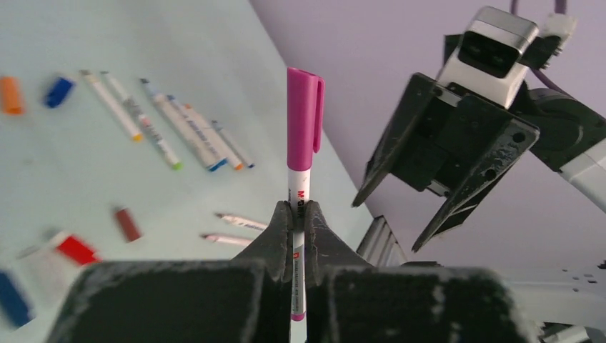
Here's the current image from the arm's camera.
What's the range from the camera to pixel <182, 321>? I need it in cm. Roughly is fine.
Roughly 3 centimeters from the viewpoint.

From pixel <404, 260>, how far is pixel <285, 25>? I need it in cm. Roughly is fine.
65 centimeters

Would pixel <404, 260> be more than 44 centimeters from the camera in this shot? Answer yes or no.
Yes

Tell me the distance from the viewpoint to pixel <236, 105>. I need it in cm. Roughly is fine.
Depth: 50 centimeters.

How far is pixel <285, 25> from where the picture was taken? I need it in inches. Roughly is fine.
Looks like 29 inches.

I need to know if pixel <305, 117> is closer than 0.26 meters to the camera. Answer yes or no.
Yes

